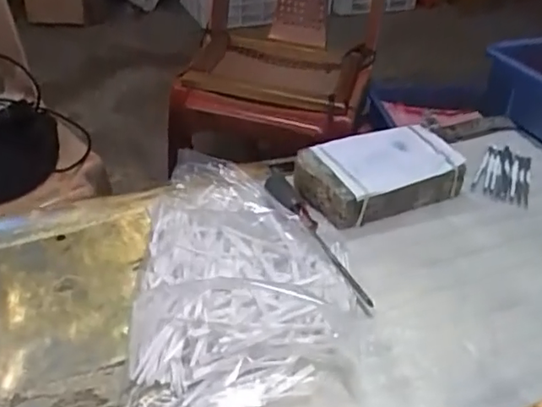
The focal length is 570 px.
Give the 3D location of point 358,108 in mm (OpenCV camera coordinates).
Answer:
(182, -198, 1179)

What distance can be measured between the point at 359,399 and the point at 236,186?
0.741 feet

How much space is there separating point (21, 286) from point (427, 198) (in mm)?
394

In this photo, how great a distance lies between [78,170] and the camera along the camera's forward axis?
0.874 metres

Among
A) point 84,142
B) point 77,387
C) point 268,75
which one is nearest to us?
point 77,387

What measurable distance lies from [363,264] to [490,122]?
34.9 cm

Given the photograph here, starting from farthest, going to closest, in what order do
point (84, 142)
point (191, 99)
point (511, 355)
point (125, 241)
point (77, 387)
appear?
point (191, 99), point (84, 142), point (125, 241), point (511, 355), point (77, 387)

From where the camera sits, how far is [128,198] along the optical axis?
566 mm

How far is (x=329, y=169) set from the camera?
0.566m

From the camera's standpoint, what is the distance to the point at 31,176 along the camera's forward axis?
0.884m

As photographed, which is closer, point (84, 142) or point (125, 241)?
point (125, 241)

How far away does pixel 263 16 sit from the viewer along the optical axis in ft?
8.518

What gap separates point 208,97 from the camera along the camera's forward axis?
1.166 m

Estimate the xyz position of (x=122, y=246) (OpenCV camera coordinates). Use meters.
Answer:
(-0.136, 0.040, 0.519)

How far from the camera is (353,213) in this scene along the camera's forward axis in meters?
0.546

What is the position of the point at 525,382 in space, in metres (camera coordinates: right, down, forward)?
(0.193, 0.135, 0.429)

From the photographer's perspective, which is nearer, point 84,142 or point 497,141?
point 497,141

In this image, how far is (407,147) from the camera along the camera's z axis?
0.610 metres

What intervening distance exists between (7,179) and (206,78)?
1.522 ft

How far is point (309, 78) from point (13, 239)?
2.935 feet

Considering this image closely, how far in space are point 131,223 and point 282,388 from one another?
0.232 m

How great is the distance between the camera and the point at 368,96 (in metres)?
1.246

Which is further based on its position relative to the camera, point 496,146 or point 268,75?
point 268,75
